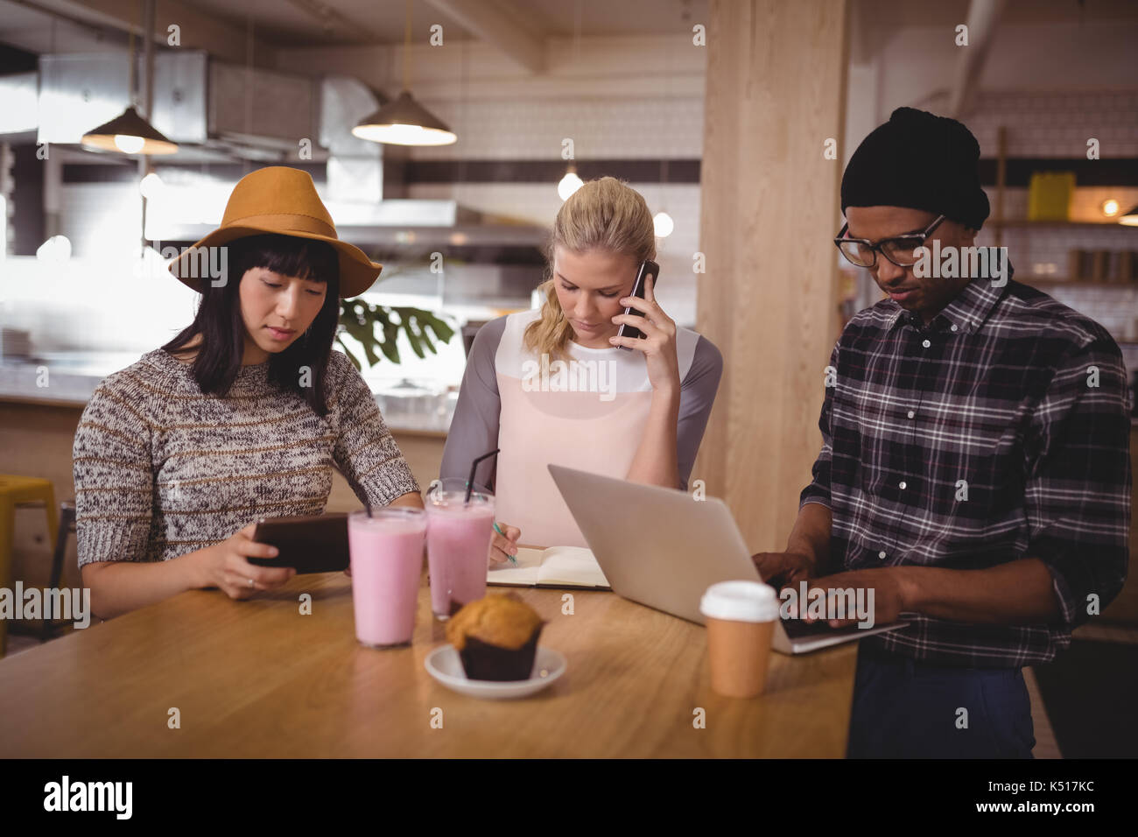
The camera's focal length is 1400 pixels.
- the orange fedora hat at 283,218-the pink milkshake glass at 458,545 closer to camera: The pink milkshake glass
